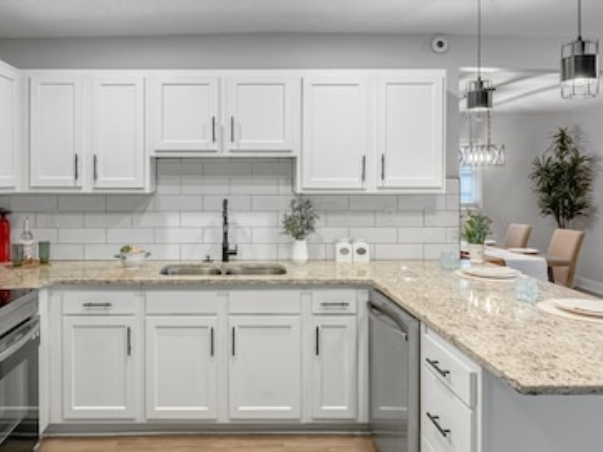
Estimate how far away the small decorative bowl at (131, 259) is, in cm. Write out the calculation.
Edge pixels: (117, 258), (149, 254)
Actual span ≈ 20.9 cm
Apparent span = √((149 - 117)² + (258 - 254)²) = 32 px
Focal length ≈ 530 px
Depth = focal length · actual span / apparent span = 530 · 20.9 / 32 = 346.2 cm
